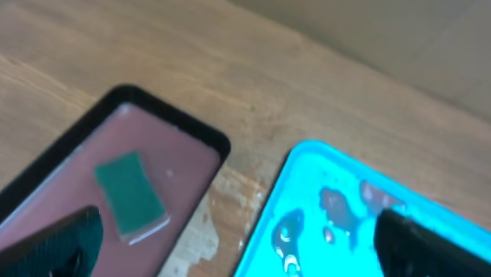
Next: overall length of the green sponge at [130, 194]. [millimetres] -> It comes to about 93 millimetres.
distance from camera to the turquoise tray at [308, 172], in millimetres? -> Roughly 429 millimetres.
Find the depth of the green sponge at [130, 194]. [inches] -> 12.8 inches or so.
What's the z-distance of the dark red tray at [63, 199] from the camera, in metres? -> Its depth is about 0.330 metres.
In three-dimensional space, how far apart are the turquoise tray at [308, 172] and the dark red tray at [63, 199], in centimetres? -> Approximately 32.8 centimetres.
